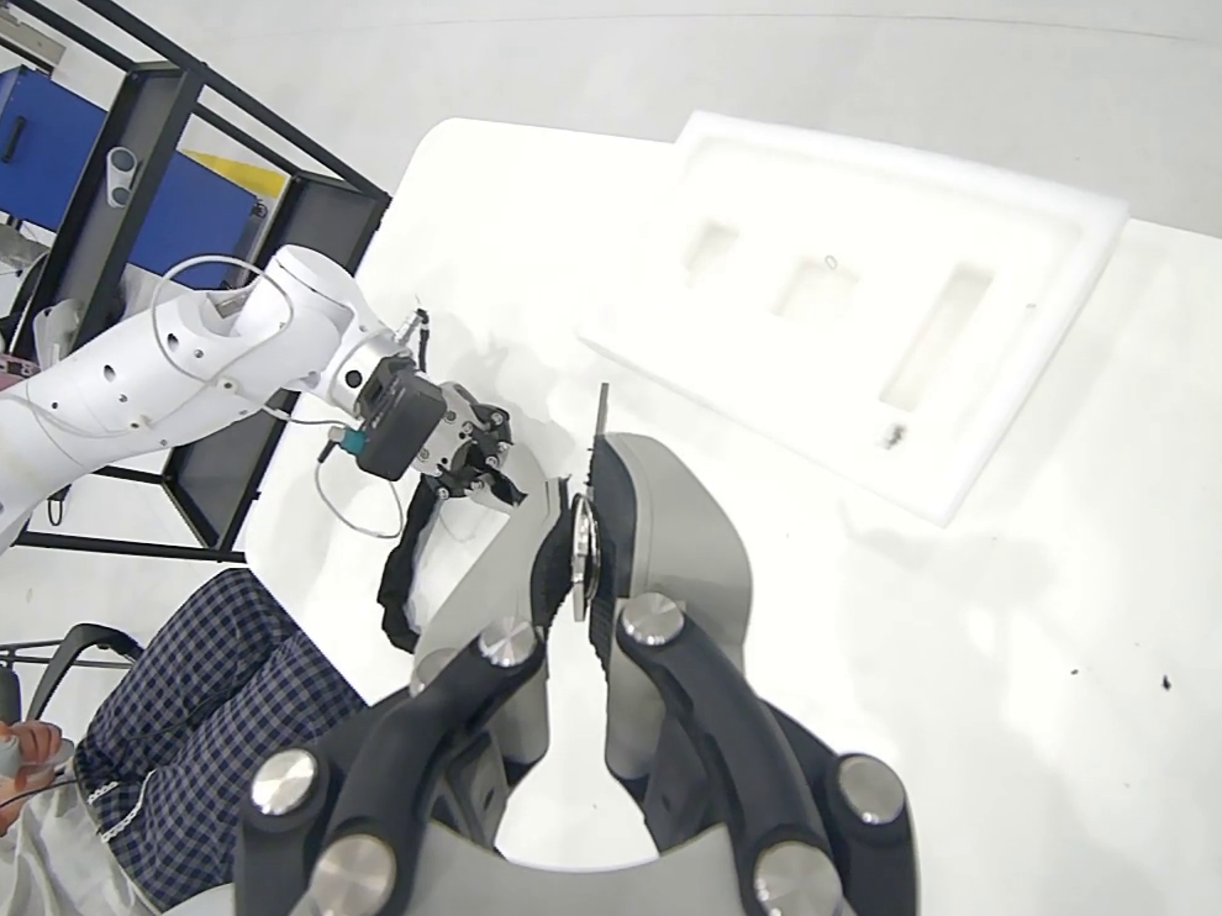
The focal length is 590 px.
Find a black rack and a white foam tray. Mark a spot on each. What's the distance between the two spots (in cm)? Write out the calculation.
Black rack: at (328, 214), depth ≈ 114.3 cm
White foam tray: at (867, 304), depth ≈ 38.5 cm
Gap across the image ≈ 81.0 cm
Depth gap = 114.3 - 38.5 = 75.8 cm
Distance = sqrt(gap across the image^2 + depth gap^2) = sqrt(81.0^2 + 75.8^2) = 110.9 cm
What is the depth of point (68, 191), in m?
1.545
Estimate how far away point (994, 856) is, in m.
0.316
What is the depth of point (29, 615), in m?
2.562
